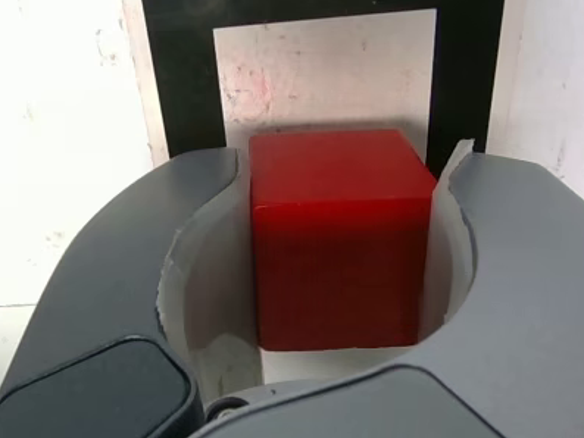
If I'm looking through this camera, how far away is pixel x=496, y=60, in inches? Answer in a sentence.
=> From the viewpoint of this photo, pixel x=496, y=60 is 6.6 inches away.
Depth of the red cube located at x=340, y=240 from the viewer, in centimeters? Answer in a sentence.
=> The distance between the lens and the red cube located at x=340, y=240 is 11.9 centimeters.
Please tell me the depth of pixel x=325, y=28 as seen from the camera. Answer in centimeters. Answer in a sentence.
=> Pixel x=325, y=28 sits 15.9 centimeters from the camera.
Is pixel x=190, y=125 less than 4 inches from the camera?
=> no
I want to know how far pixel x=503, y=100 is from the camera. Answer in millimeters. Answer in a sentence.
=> Relative to the camera, pixel x=503, y=100 sits at a depth of 174 millimeters.
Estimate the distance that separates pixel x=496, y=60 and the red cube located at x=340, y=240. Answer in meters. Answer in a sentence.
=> The distance separating pixel x=496, y=60 and the red cube located at x=340, y=240 is roughly 0.084 meters.
